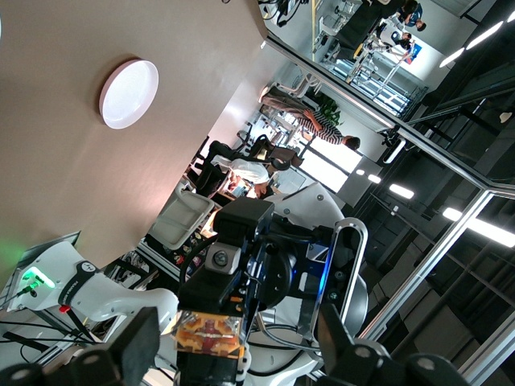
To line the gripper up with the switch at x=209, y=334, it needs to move 1.8 cm to the left.
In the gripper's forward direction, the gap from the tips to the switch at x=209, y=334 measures 0.7 cm.
